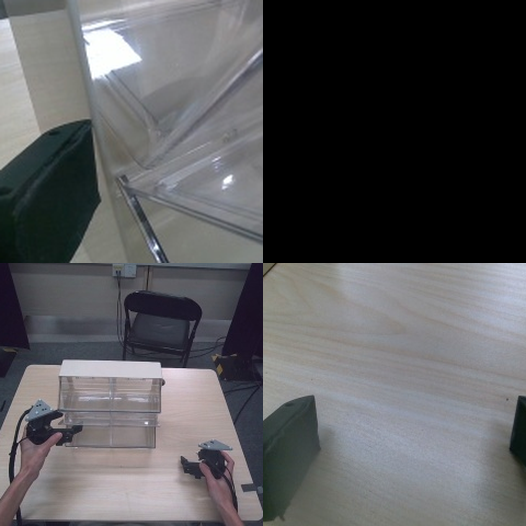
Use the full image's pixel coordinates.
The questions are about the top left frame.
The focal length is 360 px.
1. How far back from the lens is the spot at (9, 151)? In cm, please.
That's 29.0cm.
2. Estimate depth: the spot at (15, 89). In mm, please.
Approximately 342mm.
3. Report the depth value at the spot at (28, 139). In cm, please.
Somewhere near 29.9cm.
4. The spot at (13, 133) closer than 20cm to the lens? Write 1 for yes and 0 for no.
0
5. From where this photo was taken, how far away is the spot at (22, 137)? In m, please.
Roughly 0.300m from the viewpoint.
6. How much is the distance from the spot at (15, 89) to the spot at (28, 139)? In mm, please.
Estimated: 67mm.
